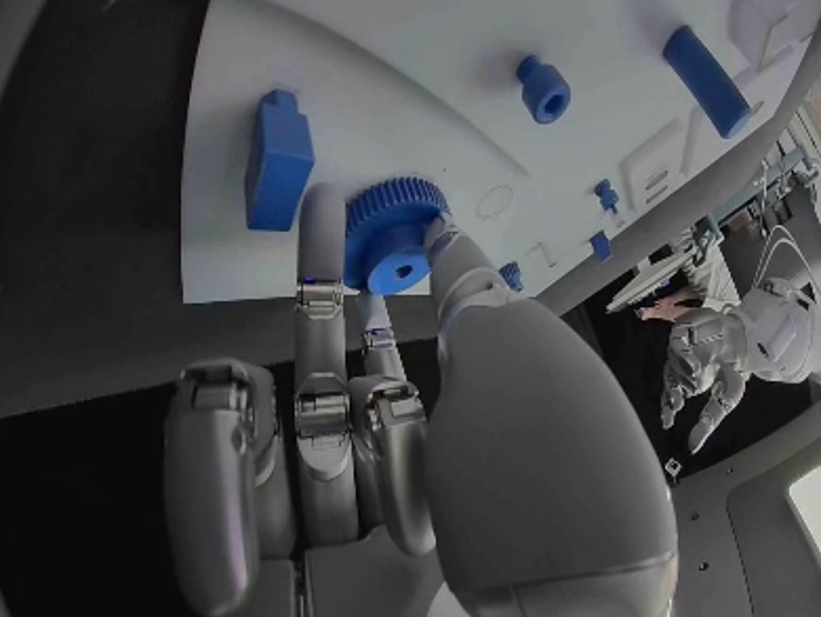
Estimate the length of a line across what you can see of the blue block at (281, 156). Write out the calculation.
Physical span ≈ 3.2 cm
Opposite edges: (270, 231), (292, 93)
Span in the image = √((292 − 270)² + (231 − 93)²) = 140 px
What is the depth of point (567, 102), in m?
0.069
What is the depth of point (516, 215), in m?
0.177
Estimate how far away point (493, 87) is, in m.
0.078
